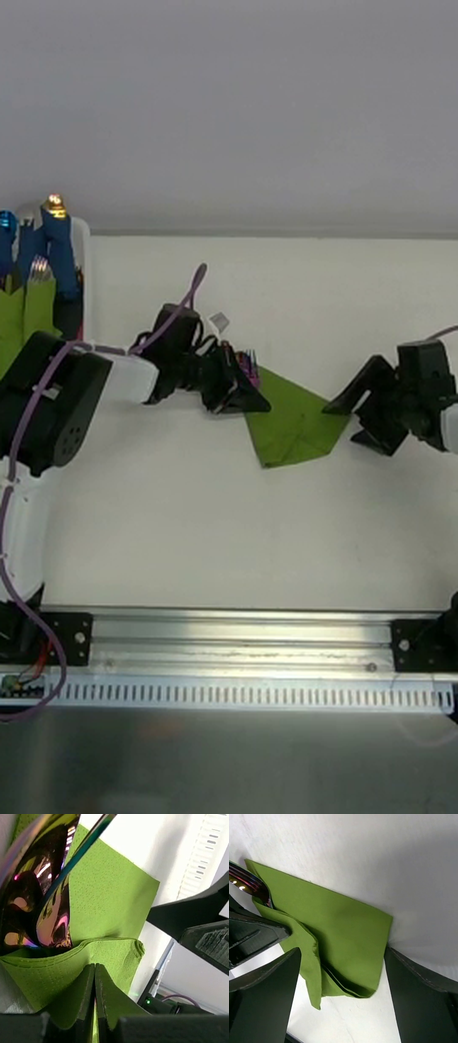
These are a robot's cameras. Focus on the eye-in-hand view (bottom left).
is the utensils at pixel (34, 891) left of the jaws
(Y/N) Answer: Y.
